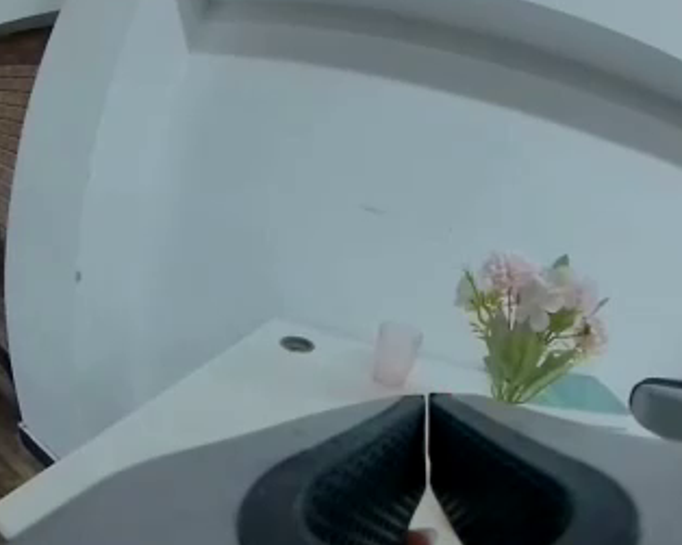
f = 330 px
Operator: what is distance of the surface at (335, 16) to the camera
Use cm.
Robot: 62.6 centimeters
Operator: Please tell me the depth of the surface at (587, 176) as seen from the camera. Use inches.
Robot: 21.2 inches
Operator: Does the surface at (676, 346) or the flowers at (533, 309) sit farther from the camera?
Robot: the surface at (676, 346)
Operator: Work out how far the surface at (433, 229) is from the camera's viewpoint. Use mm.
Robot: 647 millimeters
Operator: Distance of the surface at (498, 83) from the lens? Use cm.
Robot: 55.9 centimeters
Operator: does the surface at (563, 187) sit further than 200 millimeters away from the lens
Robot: yes
